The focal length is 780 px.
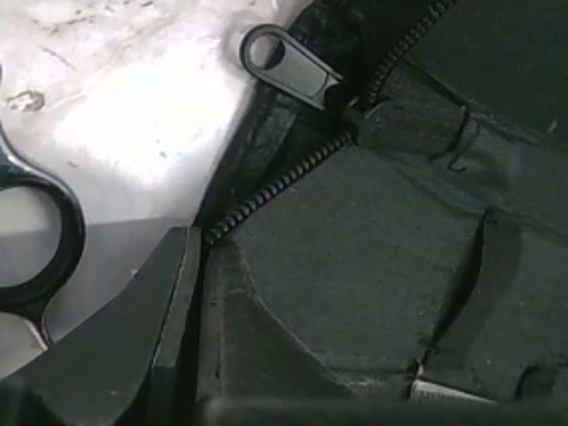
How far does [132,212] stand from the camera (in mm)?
143

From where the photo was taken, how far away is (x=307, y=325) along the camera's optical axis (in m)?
0.176

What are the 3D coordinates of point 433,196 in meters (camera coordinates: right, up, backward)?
(0.034, 0.004, -0.183)

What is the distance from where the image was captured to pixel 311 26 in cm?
14.8

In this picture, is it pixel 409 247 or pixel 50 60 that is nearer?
pixel 50 60

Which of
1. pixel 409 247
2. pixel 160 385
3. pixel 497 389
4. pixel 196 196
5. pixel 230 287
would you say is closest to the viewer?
pixel 160 385

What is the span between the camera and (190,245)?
13.6cm

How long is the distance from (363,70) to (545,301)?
108mm

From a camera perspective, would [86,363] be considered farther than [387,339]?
No

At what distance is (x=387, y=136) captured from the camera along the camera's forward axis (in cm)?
16.5

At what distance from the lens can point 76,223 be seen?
13.3cm

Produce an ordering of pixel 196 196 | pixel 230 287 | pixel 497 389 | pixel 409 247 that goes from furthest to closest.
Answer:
pixel 497 389 → pixel 409 247 → pixel 196 196 → pixel 230 287

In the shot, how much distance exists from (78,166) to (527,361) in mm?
155

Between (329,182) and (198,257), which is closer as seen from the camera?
(198,257)

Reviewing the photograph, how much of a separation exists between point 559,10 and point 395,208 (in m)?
0.054

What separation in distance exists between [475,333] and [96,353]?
0.476 ft

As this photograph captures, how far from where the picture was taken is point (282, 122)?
15.2 cm

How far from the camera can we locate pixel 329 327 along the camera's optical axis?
0.180 meters

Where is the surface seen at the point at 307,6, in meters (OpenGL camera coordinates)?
(0.004, 0.040, -0.150)

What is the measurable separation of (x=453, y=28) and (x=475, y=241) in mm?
62

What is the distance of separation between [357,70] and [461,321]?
8.3 centimetres

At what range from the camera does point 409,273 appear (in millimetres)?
189

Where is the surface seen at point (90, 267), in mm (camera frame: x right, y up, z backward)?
(-36, -10, -142)
